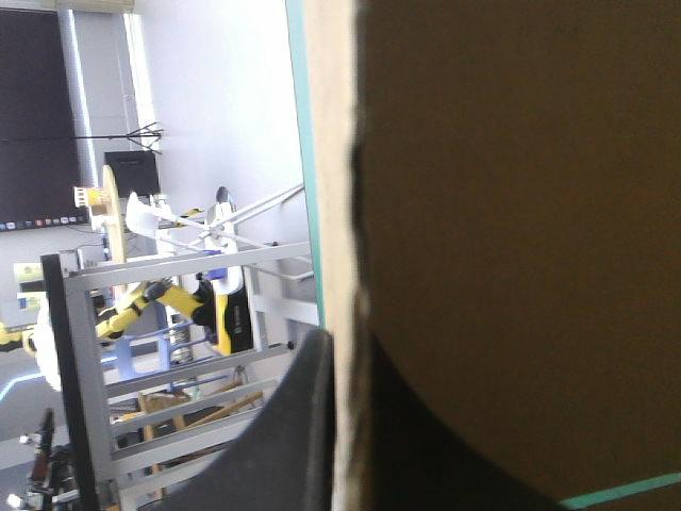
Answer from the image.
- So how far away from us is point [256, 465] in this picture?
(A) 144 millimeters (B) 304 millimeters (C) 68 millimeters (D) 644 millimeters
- (C) 68 millimeters
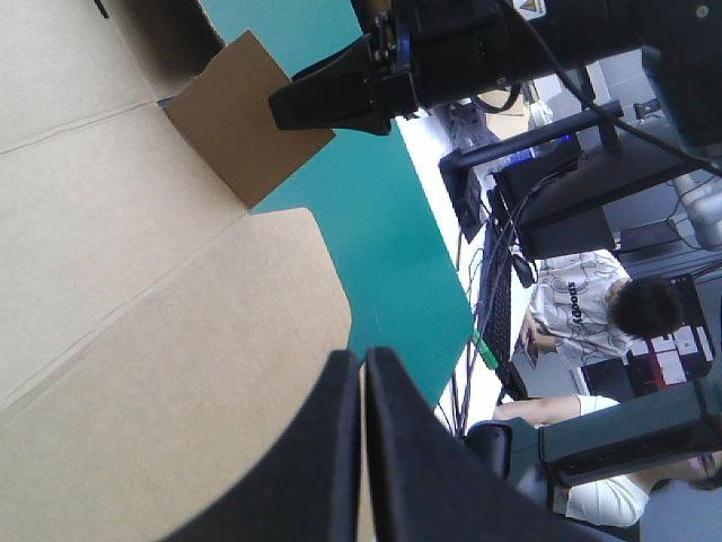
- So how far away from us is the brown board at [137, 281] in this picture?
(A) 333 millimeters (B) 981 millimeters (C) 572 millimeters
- (A) 333 millimeters
